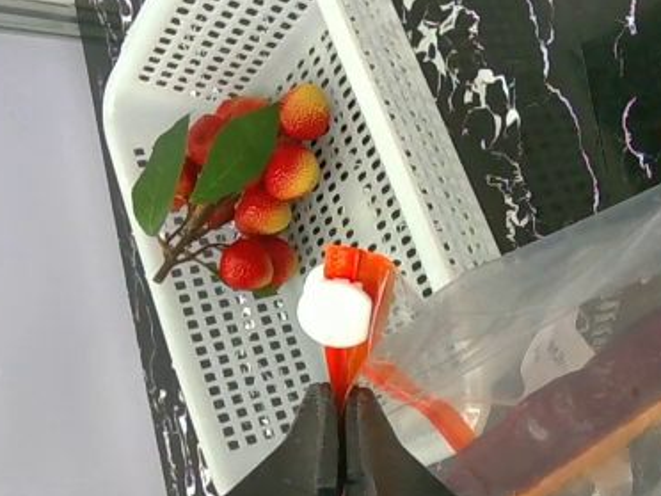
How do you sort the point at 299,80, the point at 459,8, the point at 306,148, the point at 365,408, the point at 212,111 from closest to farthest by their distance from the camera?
1. the point at 365,408
2. the point at 459,8
3. the point at 306,148
4. the point at 299,80
5. the point at 212,111

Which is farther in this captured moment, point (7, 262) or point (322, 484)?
point (7, 262)

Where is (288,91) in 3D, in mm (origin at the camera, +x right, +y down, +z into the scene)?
(-28, -106, 490)

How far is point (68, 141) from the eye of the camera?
84.7 cm

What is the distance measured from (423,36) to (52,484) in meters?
0.614

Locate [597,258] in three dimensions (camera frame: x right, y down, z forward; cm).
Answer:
(14.1, 0.6, 36.2)

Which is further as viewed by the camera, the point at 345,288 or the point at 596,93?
the point at 596,93

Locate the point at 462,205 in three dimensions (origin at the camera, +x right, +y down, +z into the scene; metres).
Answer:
(0.074, -0.023, 0.388)

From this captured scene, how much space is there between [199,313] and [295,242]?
92mm

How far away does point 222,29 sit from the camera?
50.8 cm

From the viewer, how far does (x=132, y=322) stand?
849 millimetres

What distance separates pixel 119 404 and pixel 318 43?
507 mm

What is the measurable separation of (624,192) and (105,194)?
664mm

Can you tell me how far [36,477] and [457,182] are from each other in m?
0.592

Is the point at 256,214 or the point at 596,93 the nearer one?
the point at 596,93

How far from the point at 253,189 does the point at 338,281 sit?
36.2cm

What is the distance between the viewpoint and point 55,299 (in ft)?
2.612

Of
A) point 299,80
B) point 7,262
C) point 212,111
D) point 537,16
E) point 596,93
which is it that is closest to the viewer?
point 596,93

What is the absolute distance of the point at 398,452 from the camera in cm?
10.4

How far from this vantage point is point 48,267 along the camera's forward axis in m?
0.799

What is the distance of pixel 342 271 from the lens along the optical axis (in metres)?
0.139

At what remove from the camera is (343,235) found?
0.507 metres

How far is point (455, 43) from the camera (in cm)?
42.7
